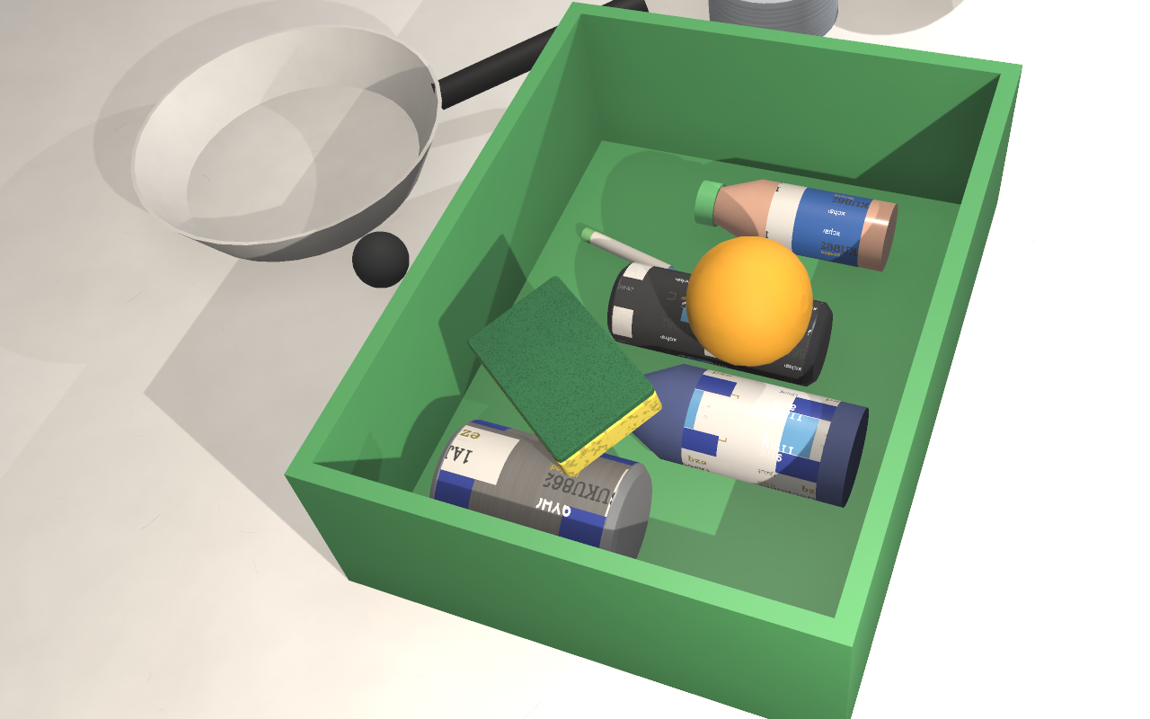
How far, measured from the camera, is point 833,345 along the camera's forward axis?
79.5 cm

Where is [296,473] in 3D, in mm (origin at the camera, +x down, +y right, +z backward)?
(59, -145, -649)

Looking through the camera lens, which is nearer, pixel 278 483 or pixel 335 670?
pixel 335 670

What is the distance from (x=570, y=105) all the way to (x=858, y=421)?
321 mm

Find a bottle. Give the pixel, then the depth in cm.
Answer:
(803,220), 80.9 cm

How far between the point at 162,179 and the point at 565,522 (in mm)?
479

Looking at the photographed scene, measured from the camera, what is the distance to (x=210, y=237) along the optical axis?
93.4 centimetres

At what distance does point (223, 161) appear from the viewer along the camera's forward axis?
0.98 metres

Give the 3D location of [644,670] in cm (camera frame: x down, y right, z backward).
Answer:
(16.8, 3.8, -67.1)

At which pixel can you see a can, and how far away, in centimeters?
(544, 489), 67.4 centimeters

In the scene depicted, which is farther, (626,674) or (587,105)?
(587,105)

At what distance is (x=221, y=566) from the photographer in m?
0.76

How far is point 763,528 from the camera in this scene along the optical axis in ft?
2.37

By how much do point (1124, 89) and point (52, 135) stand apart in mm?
848

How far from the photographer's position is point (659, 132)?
2.985 feet

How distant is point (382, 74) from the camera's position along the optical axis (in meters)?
1.00

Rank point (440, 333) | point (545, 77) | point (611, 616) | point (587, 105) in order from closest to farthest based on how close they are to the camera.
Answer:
point (611, 616) < point (440, 333) < point (545, 77) < point (587, 105)

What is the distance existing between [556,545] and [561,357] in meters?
0.12

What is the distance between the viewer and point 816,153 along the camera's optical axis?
866mm
